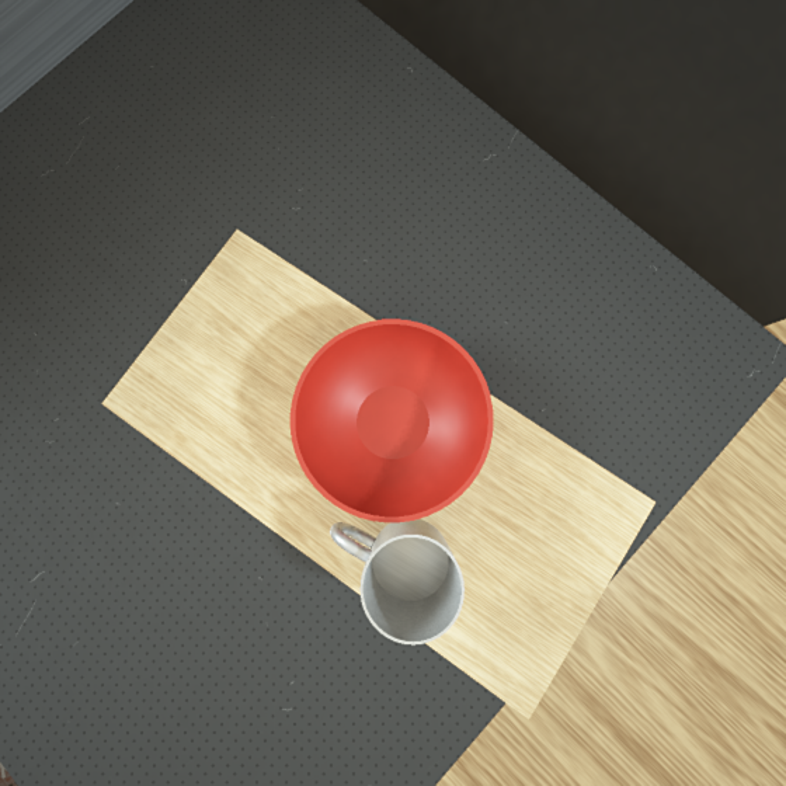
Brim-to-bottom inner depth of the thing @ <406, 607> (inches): 3.0
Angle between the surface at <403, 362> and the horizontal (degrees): 39
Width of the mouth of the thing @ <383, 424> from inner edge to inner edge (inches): 6.2
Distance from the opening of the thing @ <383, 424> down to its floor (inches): 2.2
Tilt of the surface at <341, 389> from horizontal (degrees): 39
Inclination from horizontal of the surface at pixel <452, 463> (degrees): 49
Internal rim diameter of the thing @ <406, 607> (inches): 2.8
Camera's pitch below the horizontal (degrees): 82
